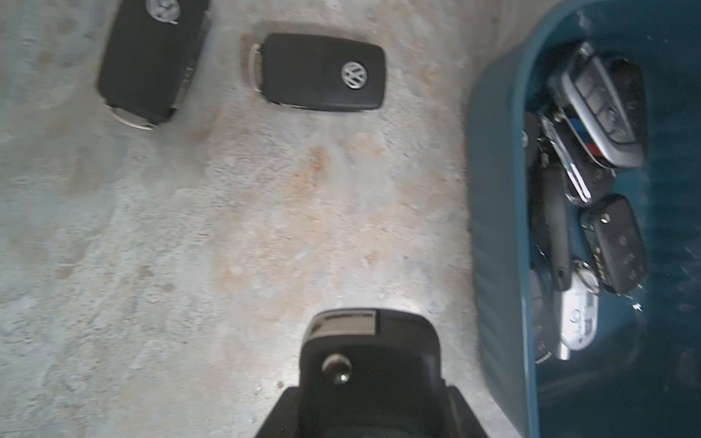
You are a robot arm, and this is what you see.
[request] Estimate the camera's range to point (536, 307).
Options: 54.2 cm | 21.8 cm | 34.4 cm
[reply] 21.8 cm
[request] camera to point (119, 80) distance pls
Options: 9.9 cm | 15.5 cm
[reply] 15.5 cm
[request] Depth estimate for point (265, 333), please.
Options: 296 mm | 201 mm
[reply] 201 mm
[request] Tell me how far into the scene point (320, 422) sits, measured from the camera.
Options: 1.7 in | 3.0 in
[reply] 3.0 in
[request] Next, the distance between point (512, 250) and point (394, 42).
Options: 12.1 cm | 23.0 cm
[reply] 12.1 cm
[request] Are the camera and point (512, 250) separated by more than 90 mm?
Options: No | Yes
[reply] Yes
